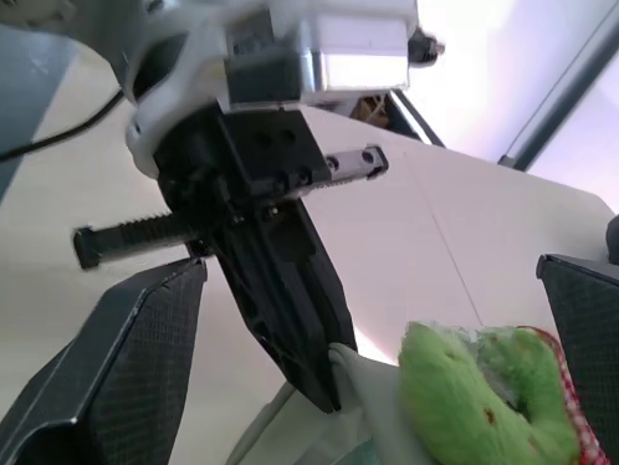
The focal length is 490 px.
**Question:** Find the distance between the keychain at <489, 414> and the point at <581, 374>. Measure in centimeters. Roughly is fine. Reply in plain English.
**Answer:** The distance is about 4 cm.

**Question:** When you look at this photo, can you tell me which of the two, the point at <271, 78> or the point at <122, 331>, is positioned farther away from the camera that took it? Reply in plain English.
**Answer:** The point at <271, 78> is further away.

**Question:** Looking at this photo, what's the depth of the keychain at <489, 414> (centimeters)? Roughly is fine. Reply in plain English.
**Answer:** That's 12 cm.

